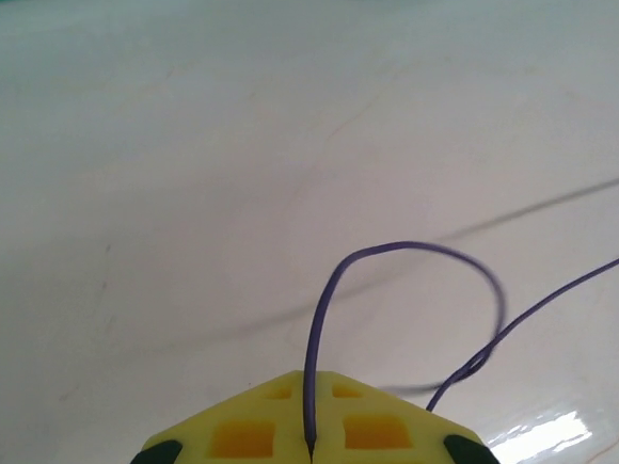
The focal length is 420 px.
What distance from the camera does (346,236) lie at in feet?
0.645

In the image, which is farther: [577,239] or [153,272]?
[577,239]

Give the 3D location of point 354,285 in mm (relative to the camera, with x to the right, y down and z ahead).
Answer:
(21, 24, 192)

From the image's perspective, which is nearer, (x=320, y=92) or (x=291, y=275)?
(x=291, y=275)

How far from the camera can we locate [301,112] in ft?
0.685

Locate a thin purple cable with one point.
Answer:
(413,245)

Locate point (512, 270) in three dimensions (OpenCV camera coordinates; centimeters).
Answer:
(9.7, 1.8, 20.0)

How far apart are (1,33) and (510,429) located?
11.94 inches

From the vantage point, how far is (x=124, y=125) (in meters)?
0.199

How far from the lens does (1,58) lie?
0.659 feet

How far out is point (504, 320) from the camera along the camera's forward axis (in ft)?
0.638

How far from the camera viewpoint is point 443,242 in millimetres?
200

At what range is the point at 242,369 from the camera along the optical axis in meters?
0.179

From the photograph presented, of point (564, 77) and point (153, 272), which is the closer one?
point (153, 272)

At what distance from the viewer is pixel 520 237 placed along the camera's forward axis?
20.5 cm

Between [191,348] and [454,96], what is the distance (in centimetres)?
17.9

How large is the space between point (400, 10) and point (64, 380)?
0.799 ft

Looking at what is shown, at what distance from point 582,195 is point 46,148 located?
0.263 m
